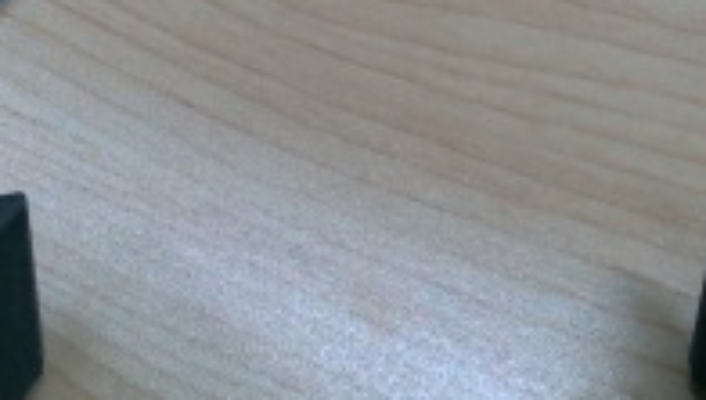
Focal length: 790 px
Prompt: Work out how far the point at <217, 27> is from the camera's viewpoint. [cm] Roughly is fine. Just the number.
Response: 12

Prompt: Depth estimate for the point at <639, 336>, please. [cm] Roughly is fine. Just the number.
Response: 11

Prompt: Less than 30 cm between the lens and the point at <639, 102>?
Response: yes

Prompt: Compute the norm of the vector from the point at <588, 372> to the point at <217, 27>. [cm] Roughly is fine. Just the number.
Response: 8

Prompt: From where this photo was taken, how far away is the point at <250, 207>? [cm] Roughly is fine. Just the number.
Response: 11

